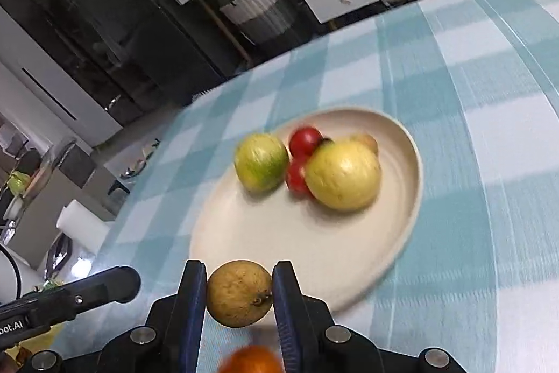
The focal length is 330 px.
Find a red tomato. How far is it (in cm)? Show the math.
Location: (307, 139)
Edge pixels: (292, 156), (314, 127)
Span in pixels = √((314 − 292)² + (156 − 127)²) = 36 px
Actual span ≈ 3.3 cm
Distance = focal length × actual span ÷ span in pixels = 330 × 3.3 ÷ 36 = 30.2 cm
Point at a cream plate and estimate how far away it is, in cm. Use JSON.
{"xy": [337, 253], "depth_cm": 22.9}
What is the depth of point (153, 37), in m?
2.112
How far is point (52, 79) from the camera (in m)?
2.893
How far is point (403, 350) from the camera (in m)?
0.156
